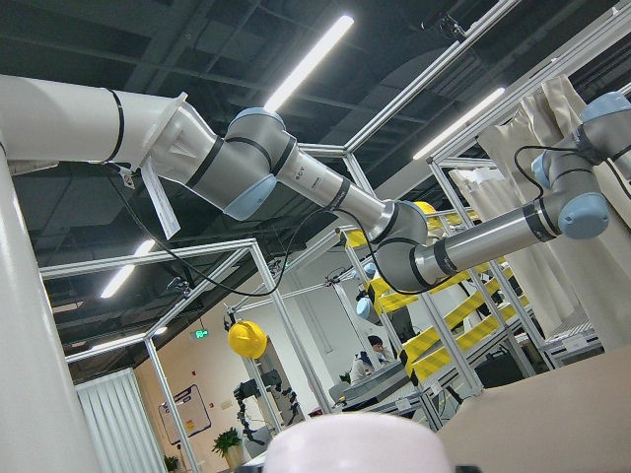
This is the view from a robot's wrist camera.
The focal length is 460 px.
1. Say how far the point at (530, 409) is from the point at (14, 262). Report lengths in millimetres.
1019 mm
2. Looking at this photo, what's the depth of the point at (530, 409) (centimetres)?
100.8 cm
